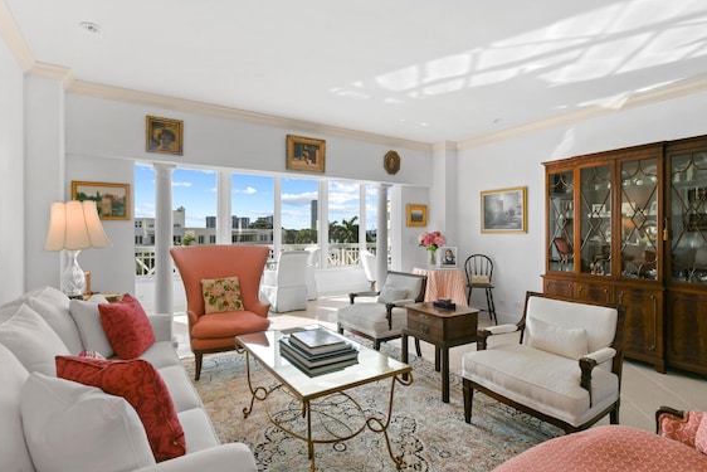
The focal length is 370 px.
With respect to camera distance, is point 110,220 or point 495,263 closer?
point 110,220

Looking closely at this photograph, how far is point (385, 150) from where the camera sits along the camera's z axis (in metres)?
5.63

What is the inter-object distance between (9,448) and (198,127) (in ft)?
12.4

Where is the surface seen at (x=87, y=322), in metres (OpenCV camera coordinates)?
(-1.60, 0.52, 2.19)

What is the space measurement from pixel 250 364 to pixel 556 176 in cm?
398

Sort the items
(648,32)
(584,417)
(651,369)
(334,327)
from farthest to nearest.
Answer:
1. (334,327)
2. (651,369)
3. (648,32)
4. (584,417)

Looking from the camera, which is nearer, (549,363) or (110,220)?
(549,363)

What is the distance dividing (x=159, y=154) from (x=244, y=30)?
1.96 meters

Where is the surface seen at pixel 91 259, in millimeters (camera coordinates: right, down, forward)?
(-2789, 253, 3866)

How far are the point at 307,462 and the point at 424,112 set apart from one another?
3770mm

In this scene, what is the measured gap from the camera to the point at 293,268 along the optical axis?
575 cm

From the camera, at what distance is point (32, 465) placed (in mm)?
982

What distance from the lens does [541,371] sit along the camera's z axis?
85.6 inches

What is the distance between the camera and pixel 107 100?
12.1 feet

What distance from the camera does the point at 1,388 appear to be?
1046mm

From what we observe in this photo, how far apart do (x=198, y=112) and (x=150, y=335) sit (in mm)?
2634

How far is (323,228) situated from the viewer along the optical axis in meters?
7.82

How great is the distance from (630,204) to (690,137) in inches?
28.3

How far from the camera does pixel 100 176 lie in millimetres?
3875

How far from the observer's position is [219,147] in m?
4.27

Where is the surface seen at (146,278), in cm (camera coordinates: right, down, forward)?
(-344, 71, 607)

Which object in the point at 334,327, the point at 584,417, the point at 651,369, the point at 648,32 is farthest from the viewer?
the point at 334,327

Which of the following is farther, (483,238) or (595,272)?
(483,238)
